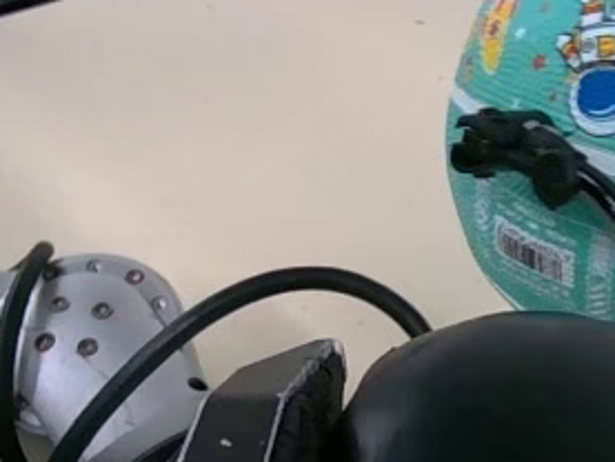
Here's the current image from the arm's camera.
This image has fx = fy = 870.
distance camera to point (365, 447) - 7.9 cm.
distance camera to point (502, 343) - 8.4 cm.
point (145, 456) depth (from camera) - 22.5 cm.
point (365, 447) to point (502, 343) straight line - 1.7 cm.
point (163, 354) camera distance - 22.2 cm.
